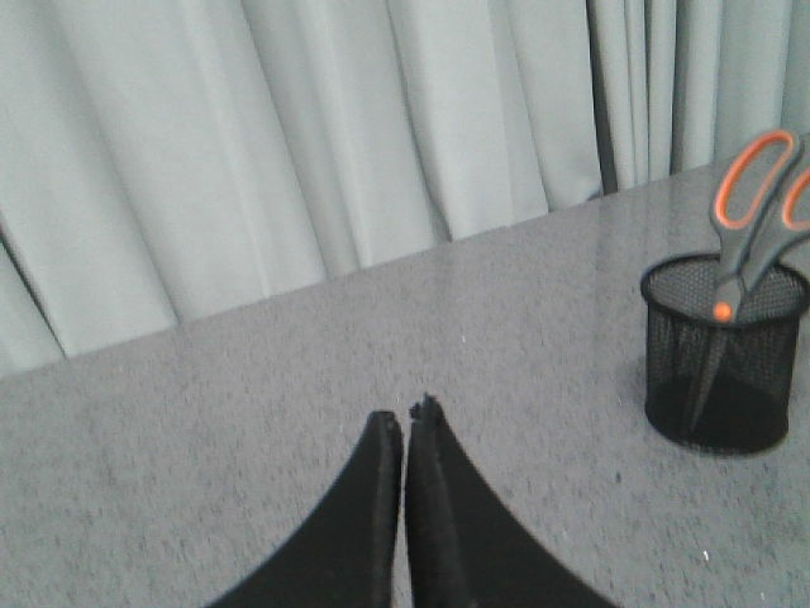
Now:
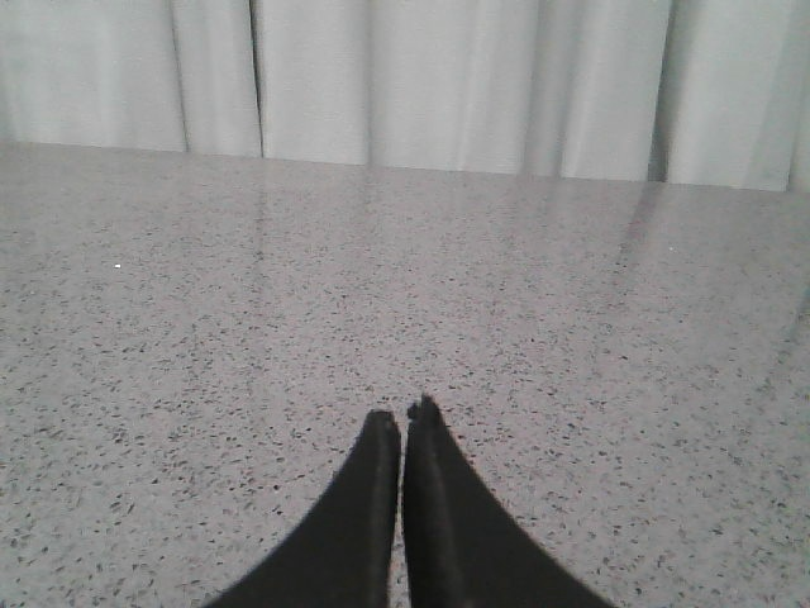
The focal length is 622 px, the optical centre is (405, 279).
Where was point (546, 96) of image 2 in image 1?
[322, 205]
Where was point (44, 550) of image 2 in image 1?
out of view
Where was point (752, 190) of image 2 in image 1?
[522, 224]
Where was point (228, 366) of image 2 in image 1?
out of view
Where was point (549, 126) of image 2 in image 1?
[335, 228]
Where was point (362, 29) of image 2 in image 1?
[120, 210]
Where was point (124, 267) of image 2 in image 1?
out of view
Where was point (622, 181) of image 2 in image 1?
[415, 255]
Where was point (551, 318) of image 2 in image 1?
hidden
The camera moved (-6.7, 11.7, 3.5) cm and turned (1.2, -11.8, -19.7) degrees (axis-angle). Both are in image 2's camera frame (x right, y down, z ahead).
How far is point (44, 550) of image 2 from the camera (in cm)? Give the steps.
Same point in image 1: out of view, so can't triangulate
Estimated depth ~ 19.1 cm
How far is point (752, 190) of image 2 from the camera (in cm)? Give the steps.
Same point in image 1: (522, 224)
Lens distortion: small
Corrected for the turn = (522, 224) rotated by (-1.2, 11.8, 19.7) degrees = (670, 302)
Parallax in y = 302 - 190 = 112 px
Pixels from centre = 302 - 279 = 23 px
Depth = (focal length * move down - pixels from centre * move ahead) / parallax = (622 * 11.7 - 23 * 3.5) / 112 = (7277.4 - 80.5) / 112 = 7196.9 / 112 = 64.3 cm
